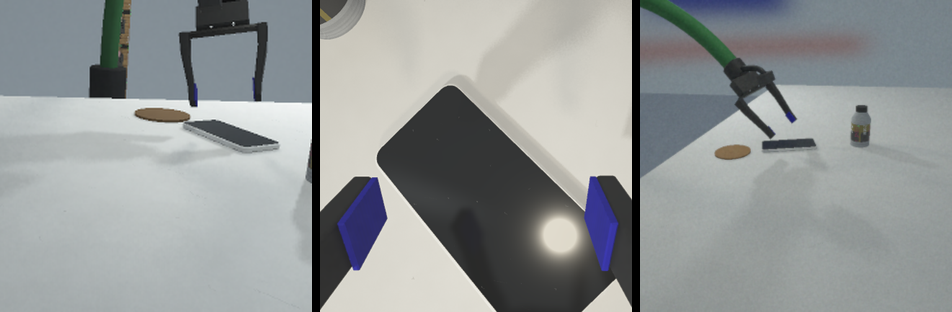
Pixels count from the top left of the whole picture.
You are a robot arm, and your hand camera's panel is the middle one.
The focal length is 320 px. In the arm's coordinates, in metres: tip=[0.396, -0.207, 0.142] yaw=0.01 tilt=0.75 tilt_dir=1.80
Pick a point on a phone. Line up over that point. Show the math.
Phone: at (496, 216)
Where the gripper would land if it went straight down: (506, 208)
Offset right in the image ~ -0.005 m
Offset up in the image ~ -0.004 m
Image right, in the arm's axes = (cos(yaw), sin(yaw)) = (cos(0.01), sin(0.01)) = (1.000, 0.010)
Image up, in the arm's axes = (-sin(yaw), cos(yaw)) = (-0.010, 1.000)
Move = offset right * image right + offset up * image up = -0.005 * (1.000, 0.010) + (-0.004) * (-0.010, 1.000) = (-0.005, -0.004) m
Target = tip + move = (0.396, -0.207) + (-0.005, -0.004) = (0.391, -0.211) m
Length of the move = sqrt((-0.005)**2 + (-0.004)**2) = 0.006 m
Lined up before the move (within 0.02 m)? 0.006 < 0.02, so yes
